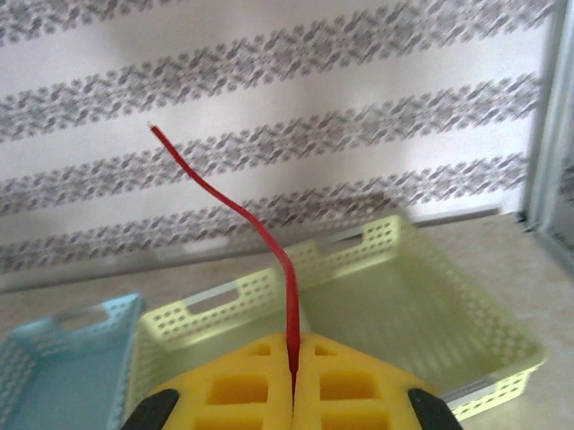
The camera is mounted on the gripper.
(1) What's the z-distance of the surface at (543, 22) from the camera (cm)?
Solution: Approximately 49.5 centimetres.
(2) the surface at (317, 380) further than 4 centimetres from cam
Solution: Yes.
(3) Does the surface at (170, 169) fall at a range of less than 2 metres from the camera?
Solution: Yes.
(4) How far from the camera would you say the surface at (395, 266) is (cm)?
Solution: Approximately 57.6 centimetres.
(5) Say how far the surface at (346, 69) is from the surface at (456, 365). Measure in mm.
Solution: Approximately 435 millimetres.
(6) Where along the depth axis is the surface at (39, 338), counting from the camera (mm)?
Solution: Approximately 546 millimetres.
